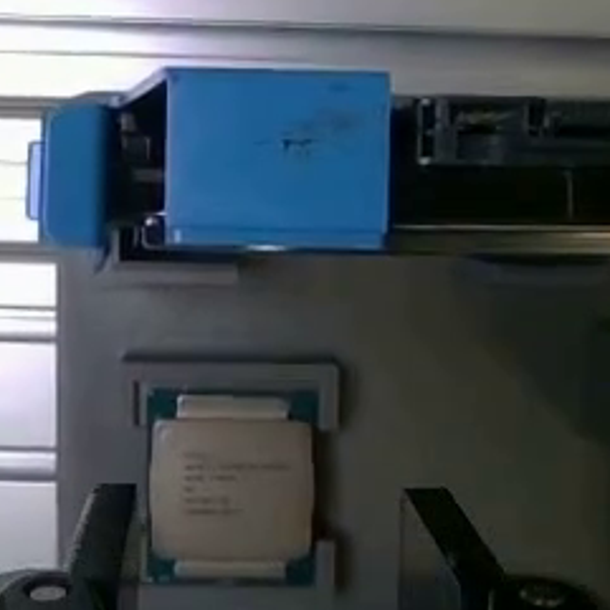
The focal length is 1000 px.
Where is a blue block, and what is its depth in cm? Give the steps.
Location: (274, 155)
Edges: (166, 157), (389, 161)
Span in pixels = √((389 − 166)² + (161 − 157)²) = 223 px
Actual span ≈ 2.5 cm
Depth = focal length × actual span / span in pixels = 1000 × 2.5 / 223 = 11.2 cm
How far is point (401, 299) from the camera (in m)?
0.27
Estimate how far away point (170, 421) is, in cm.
25.5
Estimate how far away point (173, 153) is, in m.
0.11
